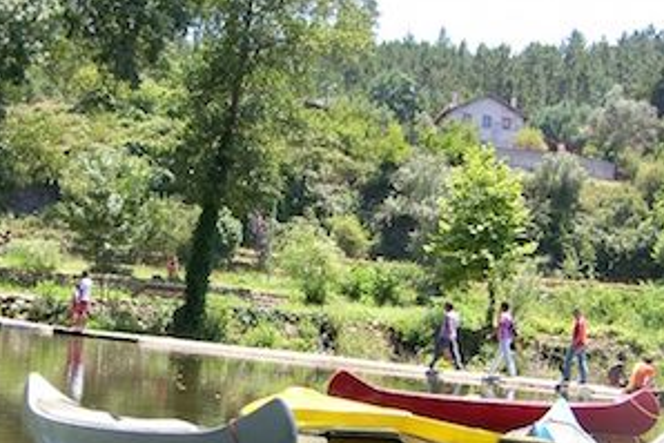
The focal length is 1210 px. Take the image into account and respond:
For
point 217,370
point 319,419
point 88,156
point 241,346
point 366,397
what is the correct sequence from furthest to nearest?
point 88,156
point 241,346
point 217,370
point 366,397
point 319,419

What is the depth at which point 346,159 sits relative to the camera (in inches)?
2764

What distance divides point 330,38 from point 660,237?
3609cm

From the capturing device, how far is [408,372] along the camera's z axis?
2988 cm

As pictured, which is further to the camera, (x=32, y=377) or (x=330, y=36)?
(x=330, y=36)

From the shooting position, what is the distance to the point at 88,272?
3950 centimetres

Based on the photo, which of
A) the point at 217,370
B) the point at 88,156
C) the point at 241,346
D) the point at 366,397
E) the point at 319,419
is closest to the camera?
the point at 319,419

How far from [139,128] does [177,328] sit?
10.9m

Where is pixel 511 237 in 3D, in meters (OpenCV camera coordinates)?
(5.16, 0.49, 36.62)

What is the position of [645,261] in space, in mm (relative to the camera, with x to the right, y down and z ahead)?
(16819, 2286, 69071)

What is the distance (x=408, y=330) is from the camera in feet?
119

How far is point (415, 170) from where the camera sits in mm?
70701

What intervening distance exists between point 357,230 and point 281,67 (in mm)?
27806

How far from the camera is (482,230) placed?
3610 cm

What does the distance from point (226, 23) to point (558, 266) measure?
3722cm

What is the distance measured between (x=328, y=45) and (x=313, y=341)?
28.7ft

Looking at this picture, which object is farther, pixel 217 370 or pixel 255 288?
pixel 255 288

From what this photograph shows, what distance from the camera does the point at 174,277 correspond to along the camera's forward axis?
1777 inches

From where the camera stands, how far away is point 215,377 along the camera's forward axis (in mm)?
24647

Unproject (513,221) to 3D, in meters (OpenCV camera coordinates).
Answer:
(5.20, 0.04, 36.47)

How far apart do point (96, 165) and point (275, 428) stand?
106ft

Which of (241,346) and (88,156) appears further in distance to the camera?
(88,156)

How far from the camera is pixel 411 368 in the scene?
30386 millimetres
